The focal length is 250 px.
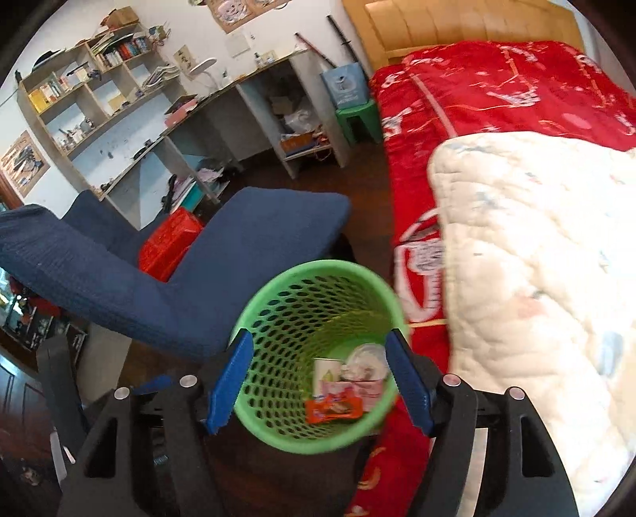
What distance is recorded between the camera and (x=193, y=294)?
19.31 inches

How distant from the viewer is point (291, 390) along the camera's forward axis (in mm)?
422

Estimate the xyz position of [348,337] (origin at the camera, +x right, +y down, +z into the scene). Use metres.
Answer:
(0.068, 0.146, 0.520)

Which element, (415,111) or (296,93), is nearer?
(415,111)

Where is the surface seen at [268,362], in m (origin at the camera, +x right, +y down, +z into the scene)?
(-0.086, 0.159, 0.401)

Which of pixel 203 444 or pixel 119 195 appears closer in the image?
pixel 203 444

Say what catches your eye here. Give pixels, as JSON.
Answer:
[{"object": "cream quilted blanket", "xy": [536, 278]}]

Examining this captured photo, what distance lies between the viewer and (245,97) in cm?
108.4

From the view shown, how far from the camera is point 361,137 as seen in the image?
1469 millimetres

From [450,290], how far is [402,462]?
0.171m

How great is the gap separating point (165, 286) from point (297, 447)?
51.5 centimetres

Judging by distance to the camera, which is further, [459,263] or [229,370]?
[459,263]

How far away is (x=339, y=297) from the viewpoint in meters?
0.410

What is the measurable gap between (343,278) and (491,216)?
0.726 feet

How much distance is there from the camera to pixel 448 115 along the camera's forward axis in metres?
0.389

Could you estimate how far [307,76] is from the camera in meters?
1.027

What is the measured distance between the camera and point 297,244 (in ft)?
1.479

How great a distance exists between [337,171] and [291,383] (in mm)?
1250
